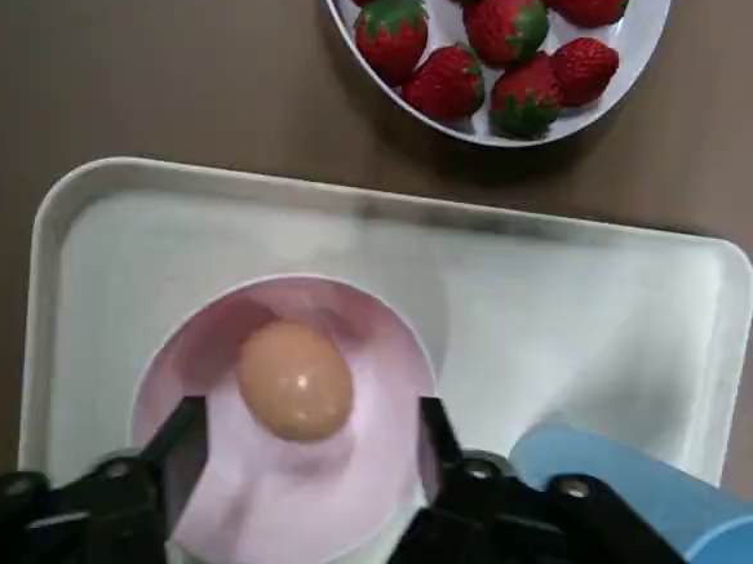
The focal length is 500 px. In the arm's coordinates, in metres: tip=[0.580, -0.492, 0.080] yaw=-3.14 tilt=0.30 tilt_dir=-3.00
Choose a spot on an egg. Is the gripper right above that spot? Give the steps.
Egg: at (295, 380)
Where the gripper would land: (307, 409)
Offset right in the image ≈ -0.003 m
Offset up in the image ≈ 0.010 m
Image right, in the arm's axes = (cos(yaw), sin(yaw)) = (cos(-3.14), sin(-3.14)) = (-1.000, -0.002)
Image up, in the arm's axes = (-sin(yaw), cos(yaw)) = (0.002, -1.000)
Move = offset right × image right + offset up × image up = -0.003 × (-1.000, -0.002) + 0.010 × (0.002, -1.000) = (0.003, -0.010) m
Target = tip + move = (0.580, -0.492) + (0.003, -0.010) = (0.583, -0.502) m
Length of the move = √(0.003² + (-0.010)²) = 0.010 m
Lined up (within 0.02 m)? 0.010 < 0.02, so yes
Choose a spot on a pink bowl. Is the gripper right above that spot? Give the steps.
Pink bowl: at (359, 488)
Where the gripper would land: (307, 409)
Offset right in the image ≈ 0.034 m
Offset up in the image ≈ -0.059 m
Image right, in the arm's axes = (cos(yaw), sin(yaw)) = (cos(-3.14), sin(-3.14)) = (-1.000, -0.002)
Image up, in the arm's axes = (-sin(yaw), cos(yaw)) = (0.002, -1.000)
Move = offset right × image right + offset up × image up = 0.034 × (-1.000, -0.002) + (-0.059) × (0.002, -1.000) = (-0.034, 0.059) m
Target = tip + move = (0.580, -0.492) + (-0.034, 0.059) = (0.546, -0.433) m
Length of the move = √((-0.034)² + 0.059²) = 0.068 m
Lined up (within 0.02 m)? 0.068 ≥ 0.02, so no
